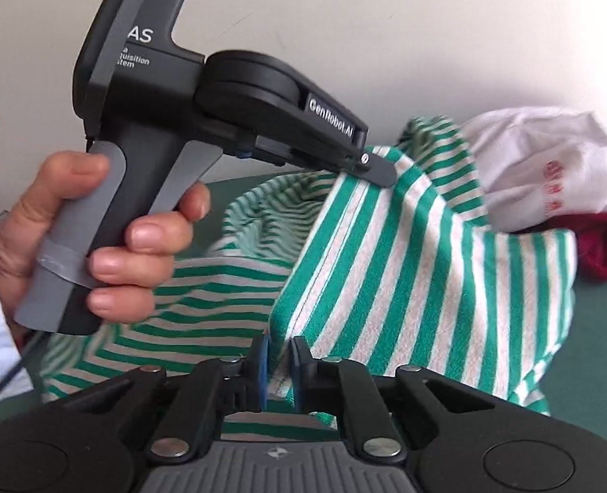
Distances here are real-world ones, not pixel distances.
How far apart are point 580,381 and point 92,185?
11.68 inches

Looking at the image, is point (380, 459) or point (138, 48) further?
point (138, 48)

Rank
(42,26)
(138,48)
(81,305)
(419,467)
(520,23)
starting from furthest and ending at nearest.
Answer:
(42,26), (520,23), (81,305), (138,48), (419,467)

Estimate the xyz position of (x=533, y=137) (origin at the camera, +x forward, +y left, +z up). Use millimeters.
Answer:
(279, -218, 103)

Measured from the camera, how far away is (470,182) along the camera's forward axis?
0.286 m

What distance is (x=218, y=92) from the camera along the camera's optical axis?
0.397 ft

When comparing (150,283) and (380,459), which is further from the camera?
(150,283)

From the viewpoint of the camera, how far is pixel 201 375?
0.082 m

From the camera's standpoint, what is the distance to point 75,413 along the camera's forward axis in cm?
5.8

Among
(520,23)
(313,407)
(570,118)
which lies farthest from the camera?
(520,23)

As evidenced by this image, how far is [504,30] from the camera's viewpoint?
1.251 ft

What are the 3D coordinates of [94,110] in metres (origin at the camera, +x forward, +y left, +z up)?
(0.121, 0.084, 0.056)

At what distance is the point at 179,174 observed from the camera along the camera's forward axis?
157mm

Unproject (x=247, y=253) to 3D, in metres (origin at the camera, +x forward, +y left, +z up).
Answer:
(0.374, 0.058, -0.007)

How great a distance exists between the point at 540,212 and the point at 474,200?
61 millimetres

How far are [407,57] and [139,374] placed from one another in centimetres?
51.2

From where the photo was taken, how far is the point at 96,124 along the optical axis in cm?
13.0

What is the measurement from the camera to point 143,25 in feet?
0.368

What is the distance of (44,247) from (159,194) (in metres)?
0.064

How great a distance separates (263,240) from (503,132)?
280 millimetres

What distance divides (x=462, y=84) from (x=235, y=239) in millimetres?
384

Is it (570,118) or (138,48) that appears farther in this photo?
(570,118)

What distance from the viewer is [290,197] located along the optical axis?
1.499 feet
